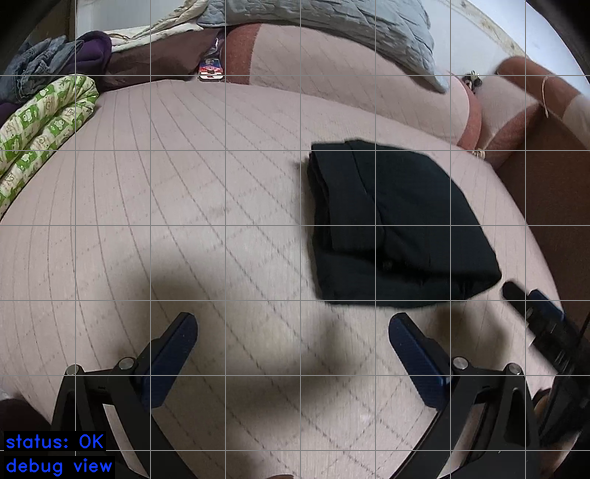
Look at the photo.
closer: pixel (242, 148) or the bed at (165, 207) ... the bed at (165, 207)
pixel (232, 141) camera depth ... 280mm
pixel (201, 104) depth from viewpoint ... 345mm
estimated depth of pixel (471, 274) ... 147mm
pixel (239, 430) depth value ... 108mm
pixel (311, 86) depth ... 477mm
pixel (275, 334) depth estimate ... 153mm
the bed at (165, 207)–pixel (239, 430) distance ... 204mm
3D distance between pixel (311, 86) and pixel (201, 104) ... 295mm
